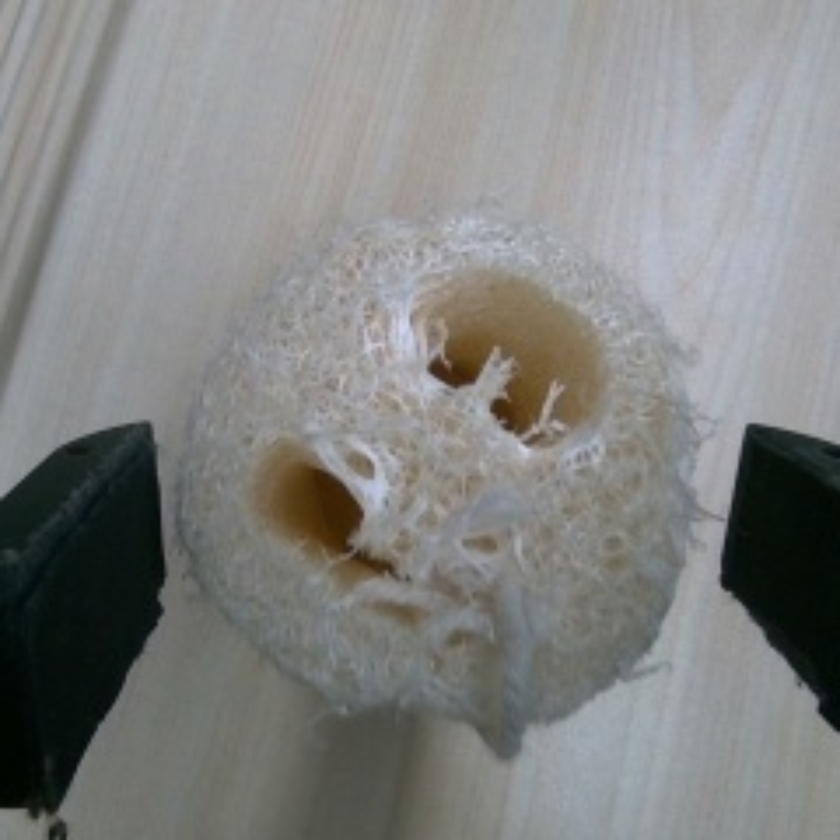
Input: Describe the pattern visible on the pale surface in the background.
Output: Streaky wood grain
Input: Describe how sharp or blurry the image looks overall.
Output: The image is somewhat soft and low in resolution, though the main shapes are clear.
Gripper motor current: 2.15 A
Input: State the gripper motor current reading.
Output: 2.15 A
Input: Planning a pinch grasp on the loofah at pixel (442,526): how wide is it? [cm]
Output: 5.8 cm
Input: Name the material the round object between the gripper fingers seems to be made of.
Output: Dried plant fibre
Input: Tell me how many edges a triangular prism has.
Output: A triangular prism has nine edges.
